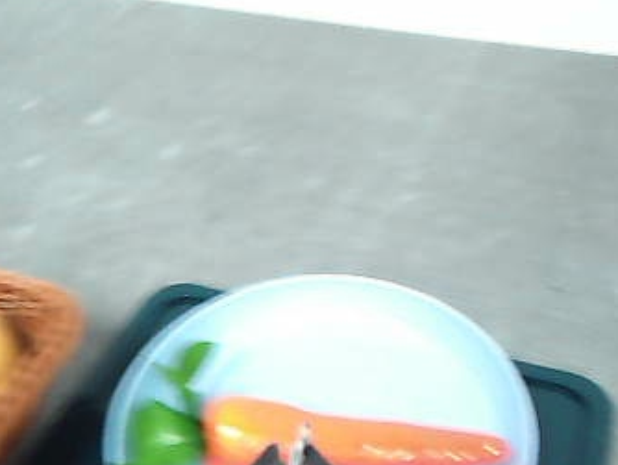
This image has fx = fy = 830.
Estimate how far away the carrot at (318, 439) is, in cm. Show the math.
Physical size ≈ 13.8 cm
Edges: (204, 439), (502, 439)
Apparent size = 502 - 204 = 298 px
Depth = focal length * physical size / apparent size = 830 * 13.8 / 298 = 38.4 cm
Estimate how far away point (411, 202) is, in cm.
56.2
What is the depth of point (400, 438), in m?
0.384
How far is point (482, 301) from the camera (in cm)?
49.2
